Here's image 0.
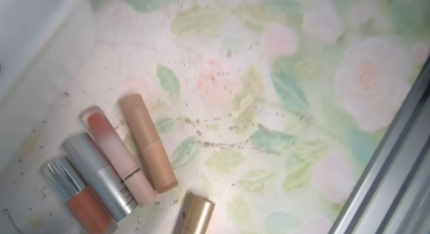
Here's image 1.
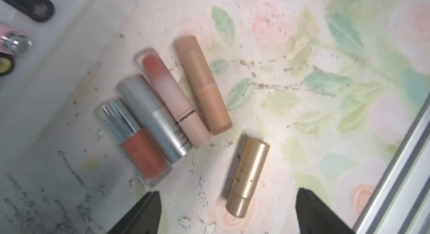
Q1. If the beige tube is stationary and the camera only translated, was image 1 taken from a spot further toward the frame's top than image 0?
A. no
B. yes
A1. A.

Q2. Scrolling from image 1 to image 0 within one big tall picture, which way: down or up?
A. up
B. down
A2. A.

